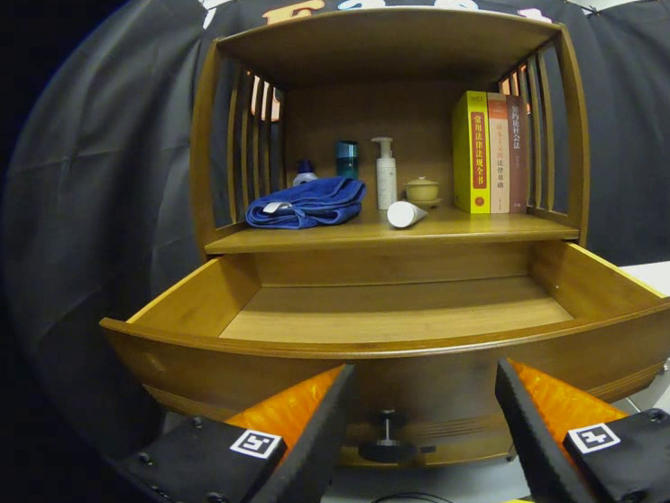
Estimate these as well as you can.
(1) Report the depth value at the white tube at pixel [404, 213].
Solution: about 0.396 m
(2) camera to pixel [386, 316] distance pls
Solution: about 0.397 m
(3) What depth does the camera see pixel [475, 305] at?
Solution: about 0.383 m
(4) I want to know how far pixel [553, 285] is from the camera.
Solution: about 0.355 m
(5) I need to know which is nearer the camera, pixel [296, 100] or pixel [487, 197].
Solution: pixel [487, 197]
